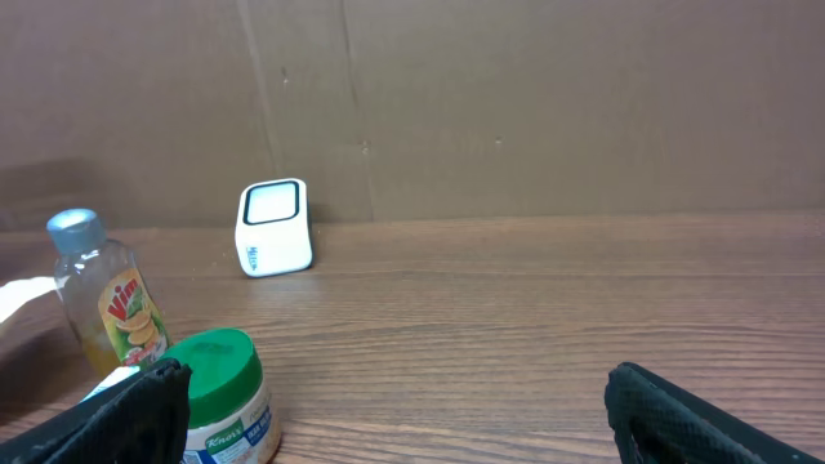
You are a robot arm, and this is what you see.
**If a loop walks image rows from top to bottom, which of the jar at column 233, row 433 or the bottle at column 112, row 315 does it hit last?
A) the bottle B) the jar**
B

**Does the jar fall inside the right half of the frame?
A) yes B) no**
B

